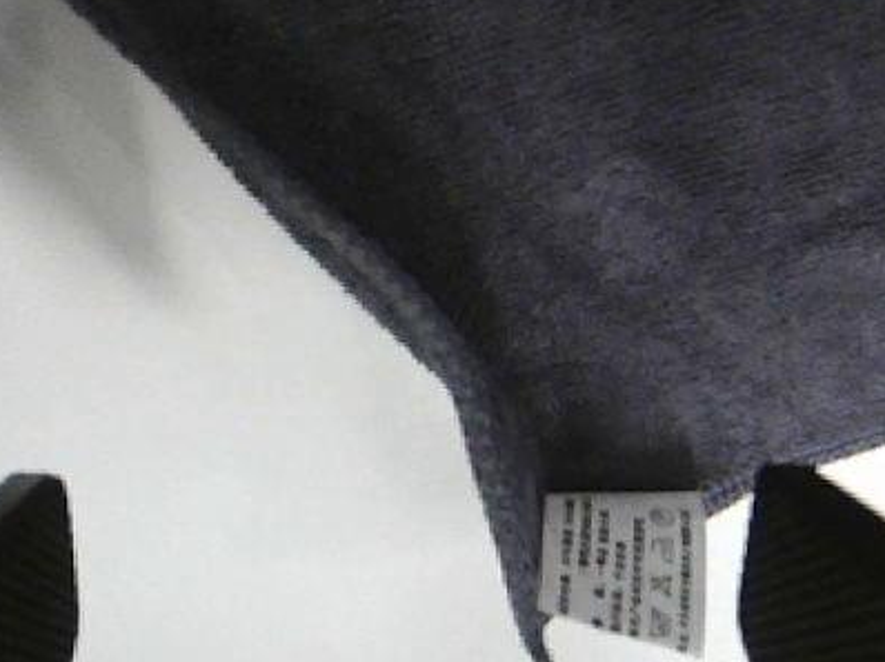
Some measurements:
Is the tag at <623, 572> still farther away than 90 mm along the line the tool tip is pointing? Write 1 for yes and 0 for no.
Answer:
0
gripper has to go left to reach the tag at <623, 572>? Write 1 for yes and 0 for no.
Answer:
0
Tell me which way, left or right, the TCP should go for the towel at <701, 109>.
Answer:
Right.
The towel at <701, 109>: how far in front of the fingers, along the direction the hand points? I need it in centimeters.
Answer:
4.8 cm.
